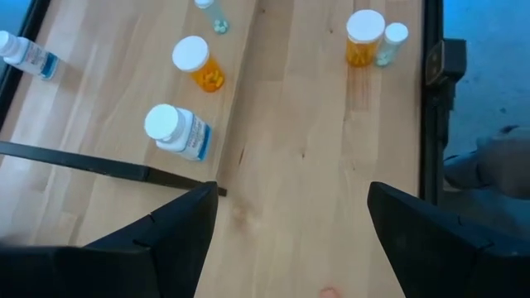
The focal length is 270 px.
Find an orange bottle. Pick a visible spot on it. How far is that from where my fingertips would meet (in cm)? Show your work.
Where the fingertips would meet: pixel (292, 198), depth ≈ 11.0 cm
Orange bottle: pixel (194, 60), depth ≈ 31.1 cm
Forward = object depth - fingertip depth = 31.1 - 11.0 = 20.1 cm
Right of the fingertips ≈ -9.5 cm
Down from the fingertips ≈ -12.5 cm
Straight-line distance = √(forward² + right² + down²) = √(20.1² + (-9.5)² + (-12.5)²) = 25.5 cm
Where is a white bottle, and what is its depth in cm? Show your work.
Position in the image: (180, 132)
Edge pixels: (170, 151), (186, 110)
Size in the image = √((186 - 170)² + (151 - 110)²) = 44 px
True size ≈ 4.9 cm
Distance from the camera = focal length × true size / size in the image = 270 × 4.9 / 44 = 30.1 cm
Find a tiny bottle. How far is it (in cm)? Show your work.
Position in the image: (25, 55)
Edge pixels: (19, 69), (32, 42)
Size in the image = √((32 - 19)² + (69 - 42)²) = 30 px
True size ≈ 5.2 cm
Distance from the camera = focal length × true size / size in the image = 270 × 5.2 / 30 = 46.8 cm
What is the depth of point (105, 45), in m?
0.497
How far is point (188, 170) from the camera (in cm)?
35.0
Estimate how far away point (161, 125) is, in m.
0.278
